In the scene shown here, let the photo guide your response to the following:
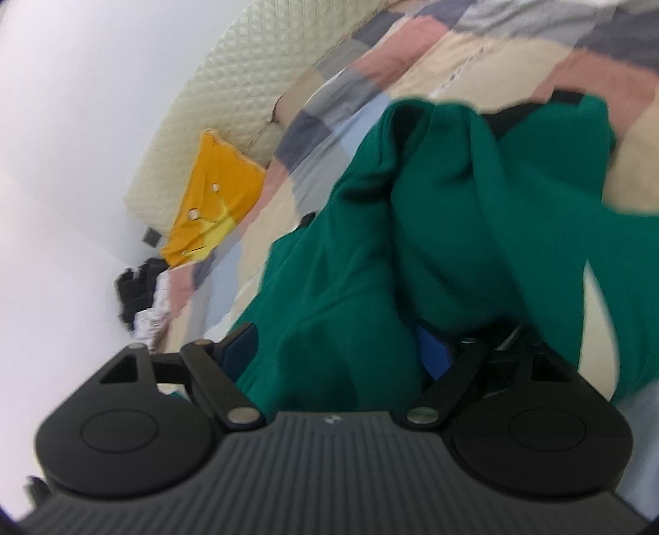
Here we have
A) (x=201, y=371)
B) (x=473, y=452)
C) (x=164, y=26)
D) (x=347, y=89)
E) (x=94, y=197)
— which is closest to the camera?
(x=473, y=452)

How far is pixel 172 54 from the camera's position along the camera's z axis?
88.6cm

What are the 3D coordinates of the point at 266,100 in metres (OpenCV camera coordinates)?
(-0.250, -0.561, 0.987)

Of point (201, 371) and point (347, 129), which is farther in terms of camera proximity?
point (347, 129)

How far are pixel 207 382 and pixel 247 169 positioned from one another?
1.035 m

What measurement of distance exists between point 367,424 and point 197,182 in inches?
45.85

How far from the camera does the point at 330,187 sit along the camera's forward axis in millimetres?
583

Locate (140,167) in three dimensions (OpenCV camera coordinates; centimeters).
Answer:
(-85.6, -38.2, 110.2)

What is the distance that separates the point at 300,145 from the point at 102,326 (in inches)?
53.82

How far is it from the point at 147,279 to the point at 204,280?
0.726 metres

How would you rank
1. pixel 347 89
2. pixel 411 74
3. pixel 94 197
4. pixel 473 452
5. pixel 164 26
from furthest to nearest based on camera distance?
1. pixel 94 197
2. pixel 164 26
3. pixel 347 89
4. pixel 411 74
5. pixel 473 452

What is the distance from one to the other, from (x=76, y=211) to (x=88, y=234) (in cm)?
16.6

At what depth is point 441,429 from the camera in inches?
2.10

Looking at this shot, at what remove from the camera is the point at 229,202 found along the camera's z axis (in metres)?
1.004

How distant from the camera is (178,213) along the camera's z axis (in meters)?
1.141

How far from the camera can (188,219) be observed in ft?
3.629

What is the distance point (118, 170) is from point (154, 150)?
307 millimetres

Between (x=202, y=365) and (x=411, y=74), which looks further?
(x=411, y=74)

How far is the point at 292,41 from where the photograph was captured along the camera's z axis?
866 mm

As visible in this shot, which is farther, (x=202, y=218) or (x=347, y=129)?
(x=202, y=218)

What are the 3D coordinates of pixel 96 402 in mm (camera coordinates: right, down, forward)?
(-55, 34, 47)

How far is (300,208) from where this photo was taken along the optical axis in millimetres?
643

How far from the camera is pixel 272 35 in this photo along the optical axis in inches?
33.38
